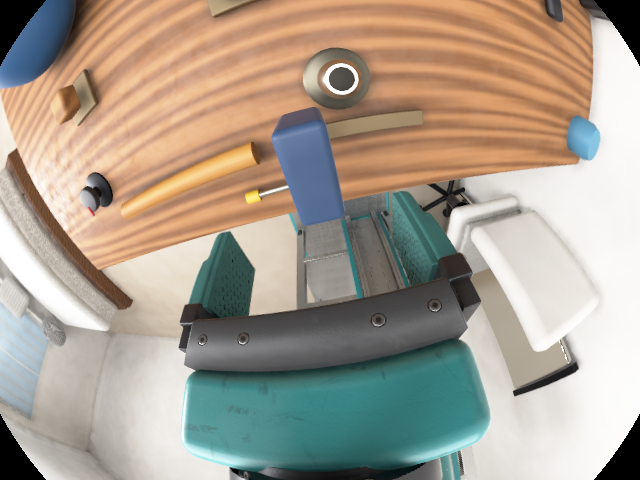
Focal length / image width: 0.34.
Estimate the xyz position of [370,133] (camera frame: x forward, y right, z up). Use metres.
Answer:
(0.327, 0.083, 0.176)

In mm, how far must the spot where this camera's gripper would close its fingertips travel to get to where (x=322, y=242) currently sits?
1198

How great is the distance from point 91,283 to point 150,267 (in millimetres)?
1052

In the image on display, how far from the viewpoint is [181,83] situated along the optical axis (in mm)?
234

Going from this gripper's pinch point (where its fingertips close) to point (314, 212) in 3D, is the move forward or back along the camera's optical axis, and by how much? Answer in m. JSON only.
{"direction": "forward", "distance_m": 0.093}

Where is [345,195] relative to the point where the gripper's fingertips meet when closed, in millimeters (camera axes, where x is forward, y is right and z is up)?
(277, 51, 82)

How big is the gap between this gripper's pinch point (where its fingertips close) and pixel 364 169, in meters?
0.283

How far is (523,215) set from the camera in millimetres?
620

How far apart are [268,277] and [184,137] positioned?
1544mm

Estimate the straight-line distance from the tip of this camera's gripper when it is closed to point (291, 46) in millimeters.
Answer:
290

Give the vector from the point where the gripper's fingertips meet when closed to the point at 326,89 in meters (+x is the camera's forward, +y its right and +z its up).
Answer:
(0.110, 0.012, 0.195)

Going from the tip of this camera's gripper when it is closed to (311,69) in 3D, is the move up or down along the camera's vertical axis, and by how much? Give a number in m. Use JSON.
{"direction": "up", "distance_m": 0.236}

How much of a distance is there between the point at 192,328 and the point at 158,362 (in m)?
3.891

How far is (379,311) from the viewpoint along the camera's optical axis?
61 mm

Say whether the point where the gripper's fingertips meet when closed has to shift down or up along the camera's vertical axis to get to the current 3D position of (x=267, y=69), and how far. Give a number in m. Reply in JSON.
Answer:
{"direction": "up", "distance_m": 0.245}

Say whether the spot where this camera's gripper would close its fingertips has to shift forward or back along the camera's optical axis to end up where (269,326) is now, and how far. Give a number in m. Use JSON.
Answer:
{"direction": "back", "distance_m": 0.066}

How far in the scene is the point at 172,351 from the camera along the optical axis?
2.530 meters

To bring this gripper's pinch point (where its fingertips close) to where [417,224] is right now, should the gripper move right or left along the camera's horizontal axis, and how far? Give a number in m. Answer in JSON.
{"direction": "right", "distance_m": 0.047}

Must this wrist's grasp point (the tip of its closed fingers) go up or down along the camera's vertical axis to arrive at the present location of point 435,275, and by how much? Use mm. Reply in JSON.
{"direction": "down", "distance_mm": 17}

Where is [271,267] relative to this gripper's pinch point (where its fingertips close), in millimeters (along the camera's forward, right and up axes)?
(1537, -374, -216)
